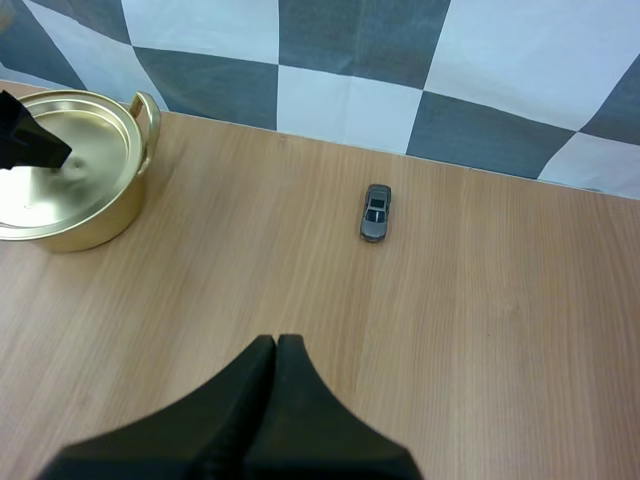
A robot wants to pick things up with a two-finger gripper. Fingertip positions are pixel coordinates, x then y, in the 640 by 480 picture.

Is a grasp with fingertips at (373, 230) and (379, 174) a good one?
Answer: No

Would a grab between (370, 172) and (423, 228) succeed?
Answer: No

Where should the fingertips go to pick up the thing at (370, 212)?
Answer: [[353, 211], [396, 219]]

